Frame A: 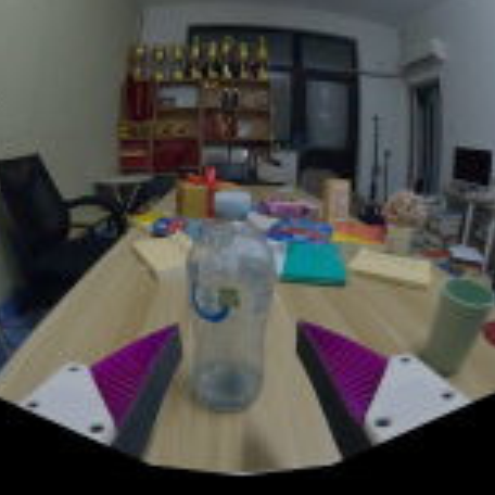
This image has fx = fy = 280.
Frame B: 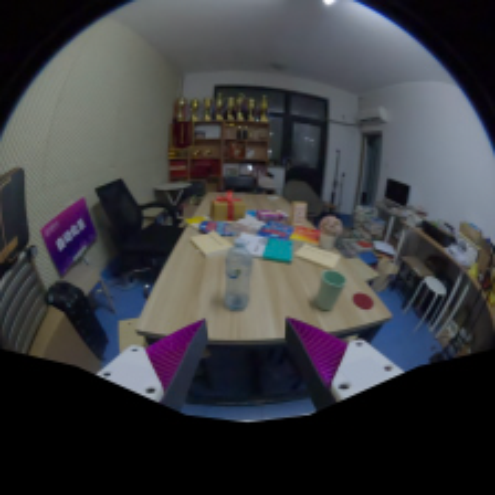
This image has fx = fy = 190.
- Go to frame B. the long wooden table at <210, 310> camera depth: 0.54 metres
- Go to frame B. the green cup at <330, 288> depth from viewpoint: 0.52 metres
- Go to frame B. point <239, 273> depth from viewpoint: 0.48 metres
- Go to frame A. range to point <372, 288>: 0.53 metres
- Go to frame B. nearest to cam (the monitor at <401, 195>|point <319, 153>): the monitor at <401, 195>
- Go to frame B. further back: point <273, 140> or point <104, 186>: point <273, 140>
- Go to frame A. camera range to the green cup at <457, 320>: 0.25 metres
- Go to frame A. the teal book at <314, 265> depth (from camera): 0.60 metres
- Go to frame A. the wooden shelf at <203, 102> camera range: 3.04 metres
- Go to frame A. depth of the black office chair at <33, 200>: 1.20 metres
